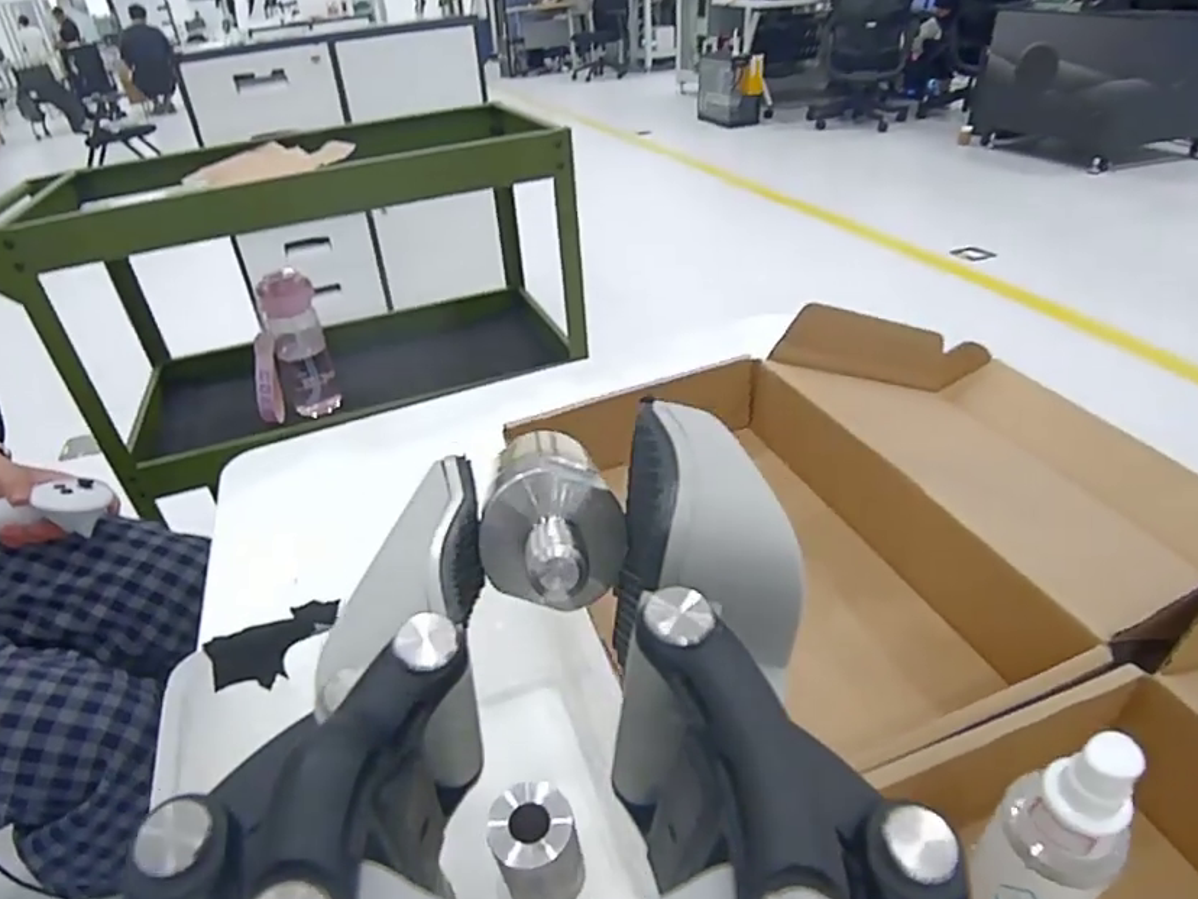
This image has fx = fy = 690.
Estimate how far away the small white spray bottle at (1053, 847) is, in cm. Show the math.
True span ≈ 4.1 cm
Edge pixels: (1001, 801), (1103, 891)
Span in the image = sqrt((1103 - 1001)^2 + (891 - 801)^2) = 136 px
Depth = focal length * true span / span in the image = 690 * 4.1 / 136 = 20.8 cm
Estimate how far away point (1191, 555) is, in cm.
43.9
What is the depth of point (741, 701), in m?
0.080
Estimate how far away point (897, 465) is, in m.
0.422
